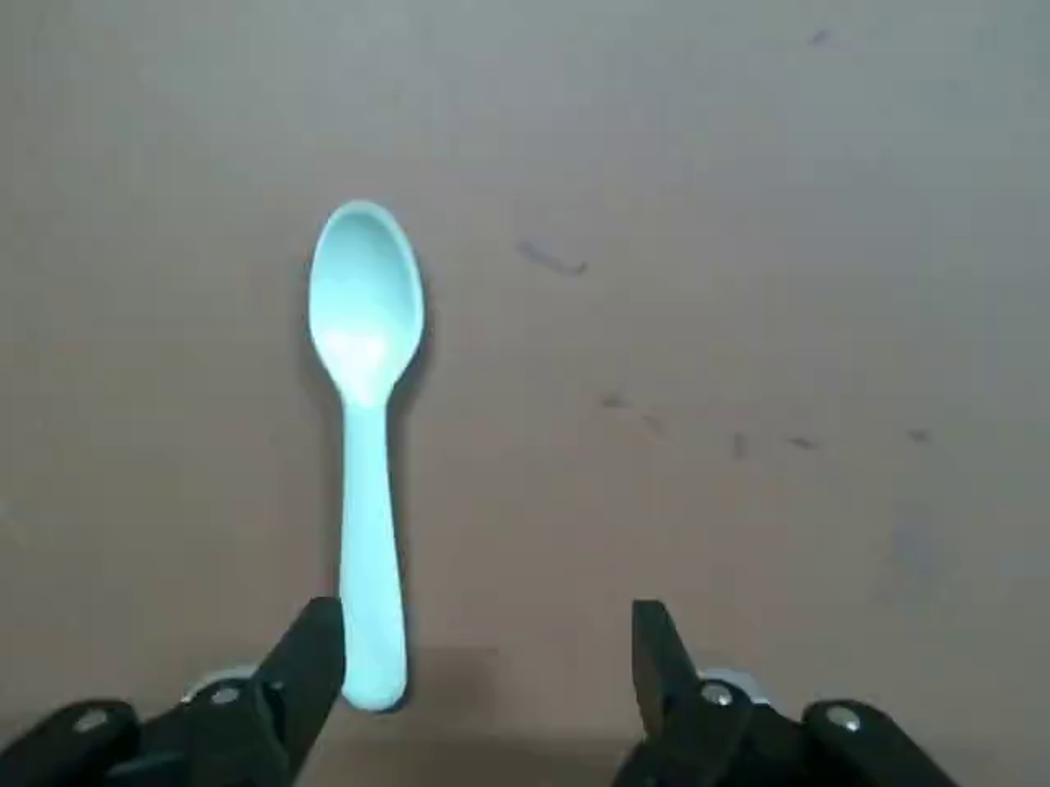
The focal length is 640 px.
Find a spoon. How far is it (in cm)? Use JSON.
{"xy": [366, 287], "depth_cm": 18.4}
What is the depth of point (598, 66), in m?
0.179
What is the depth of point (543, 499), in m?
0.196
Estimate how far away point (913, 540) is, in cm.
19.9
